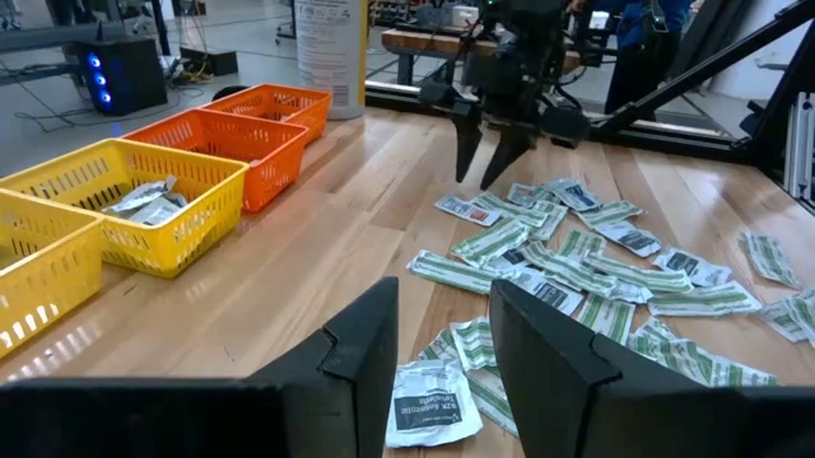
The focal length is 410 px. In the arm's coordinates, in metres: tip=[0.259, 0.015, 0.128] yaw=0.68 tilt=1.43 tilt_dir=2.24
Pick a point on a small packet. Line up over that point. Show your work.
Small packet: at (632, 237)
Spot straight below the gripper: below the picture
Error right in the picture ≈ 0.223 m
Error up in the picture ≈ 0.276 m
Picture right, in the arm's axes = (cos(yaw), sin(yaw)) = (cos(0.68), sin(0.68)) = (0.778, 0.629)
Picture up, in the arm's axes = (-sin(yaw), cos(yaw)) = (-0.629, 0.778)
Move = error right × picture right + error up × picture up = 0.223 × (0.778, 0.629) + 0.276 × (-0.629, 0.778) = (0.000, 0.355) m
Goal = tip + move = (0.259, 0.015) + (0.000, 0.355) = (0.259, 0.370) m
Length of the move = √(0.000² + 0.355²) = 0.355 m
Lined up to begin with (within 0.02 m)? 0.355 ≥ 0.02, so no
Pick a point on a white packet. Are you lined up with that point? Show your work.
White packet: at (451, 204)
Spot straight below the gripper: below the picture
Error right in the picture ≈ 0.044 m
Error up in the picture ≈ 0.326 m
Picture right, in the arm's axes = (cos(yaw), sin(yaw)) = (cos(0.68), sin(0.68)) = (0.778, 0.629)
Picture up, in the arm's axes = (-sin(yaw), cos(yaw)) = (-0.629, 0.778)
Move = error right × picture right + error up × picture up = 0.044 × (0.778, 0.629) + 0.326 × (-0.629, 0.778) = (-0.171, 0.281) m
Goal = tip + move = (0.259, 0.015) + (-0.171, 0.281) = (0.088, 0.296) m
Length of the move = √((-0.171)² + 0.281²) = 0.329 m
Lined up (within 0.02 m)? 0.329 ≥ 0.02, so no
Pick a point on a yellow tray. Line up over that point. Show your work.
Yellow tray: at (85, 180)
Spot straight below the gripper: below the picture
Error right in the picture ≈ -0.296 m
Error up in the picture ≈ 0.256 m
Picture right, in the arm's axes = (cos(yaw), sin(yaw)) = (cos(0.68), sin(0.68)) = (0.778, 0.629)
Picture up, in the arm's axes = (-sin(yaw), cos(yaw)) = (-0.629, 0.778)
Move = error right × picture right + error up × picture up = -0.296 × (0.778, 0.629) + 0.256 × (-0.629, 0.778) = (-0.391, 0.013) m
Goal = tip + move = (0.259, 0.015) + (-0.391, 0.013) = (-0.132, 0.028) m
Length of the move = √((-0.391)² + 0.013²) = 0.391 m
Lined up to begin with (within 0.02 m)? 0.391 ≥ 0.02, so no
